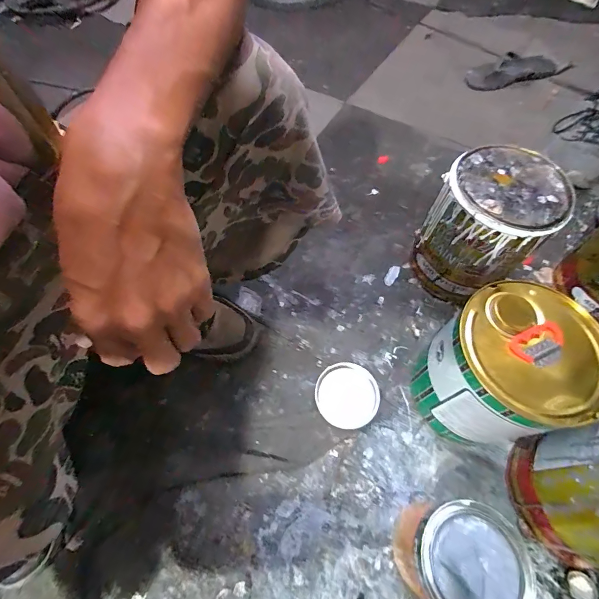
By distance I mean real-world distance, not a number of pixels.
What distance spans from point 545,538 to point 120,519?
54.6cm

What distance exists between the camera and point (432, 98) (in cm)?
97.7

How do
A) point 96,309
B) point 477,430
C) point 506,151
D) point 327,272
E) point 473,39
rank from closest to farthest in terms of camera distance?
point 96,309
point 477,430
point 506,151
point 327,272
point 473,39

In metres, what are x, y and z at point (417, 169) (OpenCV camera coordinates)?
(0.265, -0.295, 0.784)

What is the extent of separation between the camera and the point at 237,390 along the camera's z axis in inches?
22.66

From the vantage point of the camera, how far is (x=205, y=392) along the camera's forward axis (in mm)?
570

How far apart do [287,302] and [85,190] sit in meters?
0.480

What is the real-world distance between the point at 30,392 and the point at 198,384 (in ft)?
0.945

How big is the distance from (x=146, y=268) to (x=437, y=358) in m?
0.391

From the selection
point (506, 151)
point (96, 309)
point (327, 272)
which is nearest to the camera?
point (96, 309)

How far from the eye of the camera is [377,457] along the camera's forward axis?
540mm

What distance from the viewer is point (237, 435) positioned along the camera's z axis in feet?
1.789

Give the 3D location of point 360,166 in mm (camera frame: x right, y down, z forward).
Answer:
(135, -299, 777)

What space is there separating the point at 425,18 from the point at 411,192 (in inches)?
28.84

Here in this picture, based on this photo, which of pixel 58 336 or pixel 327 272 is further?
pixel 327 272

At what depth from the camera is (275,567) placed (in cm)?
48.3

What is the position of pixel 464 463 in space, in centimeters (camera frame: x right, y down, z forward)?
(23.7, 23.2, 53.9)

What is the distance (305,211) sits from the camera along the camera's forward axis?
1.307 feet

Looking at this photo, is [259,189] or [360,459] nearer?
[259,189]

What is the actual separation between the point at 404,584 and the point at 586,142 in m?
0.883

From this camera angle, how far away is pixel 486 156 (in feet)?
1.672

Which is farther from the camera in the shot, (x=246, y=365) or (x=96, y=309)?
(x=246, y=365)

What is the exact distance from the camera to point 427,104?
0.982 metres
